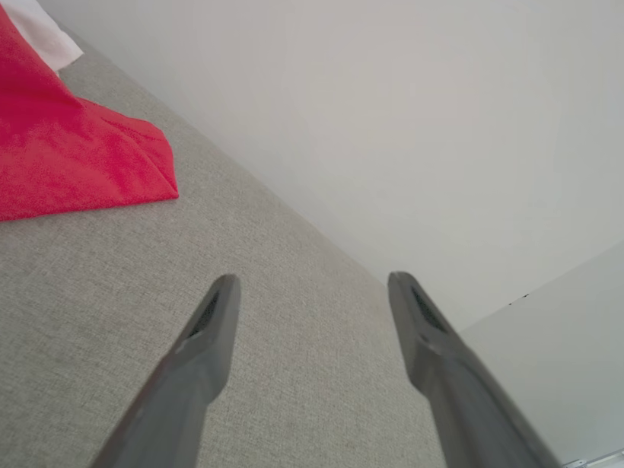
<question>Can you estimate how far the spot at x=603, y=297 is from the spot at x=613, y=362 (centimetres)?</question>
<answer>28.7cm</answer>
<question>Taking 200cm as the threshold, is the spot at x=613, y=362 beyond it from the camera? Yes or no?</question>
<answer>no</answer>
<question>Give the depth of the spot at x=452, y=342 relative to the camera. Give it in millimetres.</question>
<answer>73mm</answer>
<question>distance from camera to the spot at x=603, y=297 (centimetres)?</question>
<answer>88.3cm</answer>
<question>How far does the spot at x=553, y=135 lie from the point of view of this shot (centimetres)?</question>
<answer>57.0cm</answer>
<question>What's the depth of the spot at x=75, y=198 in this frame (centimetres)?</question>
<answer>22.1cm</answer>
